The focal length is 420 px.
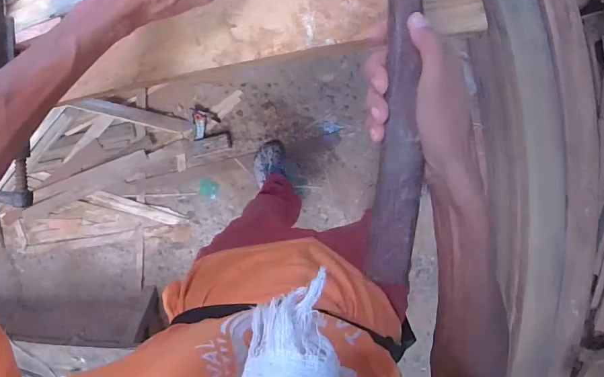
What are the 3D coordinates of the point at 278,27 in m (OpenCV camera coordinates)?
(-0.017, -0.153, 0.378)

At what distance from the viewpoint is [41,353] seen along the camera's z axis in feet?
3.830

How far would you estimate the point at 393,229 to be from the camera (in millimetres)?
331

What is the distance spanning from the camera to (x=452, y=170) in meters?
0.312

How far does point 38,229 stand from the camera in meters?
1.567

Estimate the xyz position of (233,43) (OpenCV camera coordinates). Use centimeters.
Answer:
(-6.2, -14.0, 38.0)

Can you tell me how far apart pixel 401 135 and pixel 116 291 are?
5.180 feet

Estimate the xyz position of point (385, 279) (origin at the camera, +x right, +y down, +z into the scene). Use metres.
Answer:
(0.073, 0.075, 0.338)

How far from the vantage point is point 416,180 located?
32.9 centimetres

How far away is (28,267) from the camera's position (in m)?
1.605

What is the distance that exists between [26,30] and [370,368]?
51.6 cm

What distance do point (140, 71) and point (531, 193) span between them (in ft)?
3.952

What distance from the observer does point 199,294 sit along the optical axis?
47.1 centimetres

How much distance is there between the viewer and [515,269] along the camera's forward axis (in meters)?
1.270

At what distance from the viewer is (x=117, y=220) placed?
1555 mm
